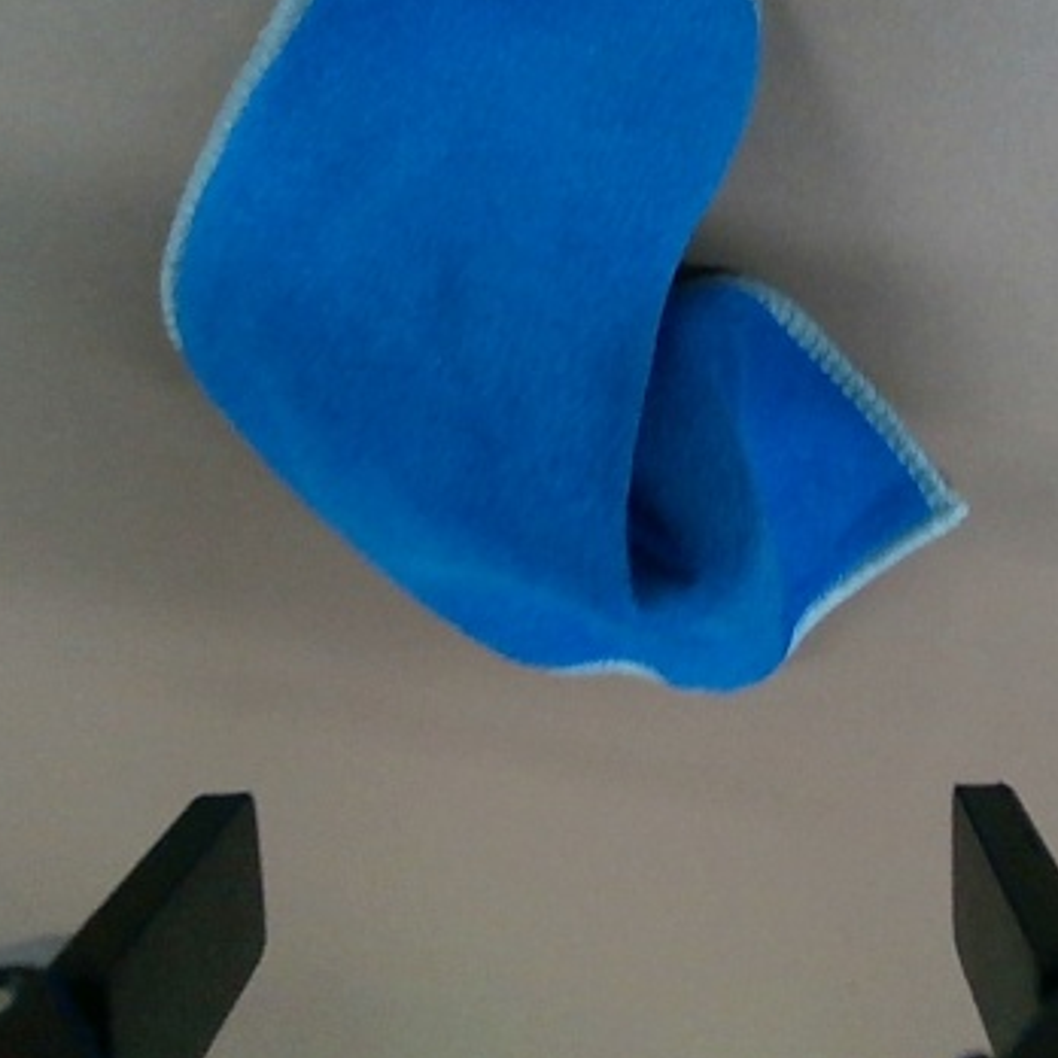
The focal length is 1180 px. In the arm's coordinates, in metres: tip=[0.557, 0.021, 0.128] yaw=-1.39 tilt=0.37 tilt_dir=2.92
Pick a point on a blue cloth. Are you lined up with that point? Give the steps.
Blue cloth: at (615, 460)
Where the gripper would land: (678, 537)
Gap right in the image ≈ -0.009 m
Gap up in the image ≈ 0.024 m
Image right, in the arm's axes = (cos(yaw), sin(yaw)) = (cos(-1.39), sin(-1.39)) = (0.180, -0.984)
Image up, in the arm's axes = (-sin(yaw), cos(yaw)) = (0.984, 0.180)
Move = gap right * image right + gap up * image up = -0.009 * (0.180, -0.984) + 0.024 * (0.984, 0.180) = (0.022, 0.013) m
Goal = tip + move = (0.557, 0.021) + (0.022, 0.013) = (0.579, 0.034) m
Distance to move = sqrt(0.022^2 + 0.013^2) = 0.026 m
Lined up (within 0.02 m)? 0.026 >= 0.02, so no
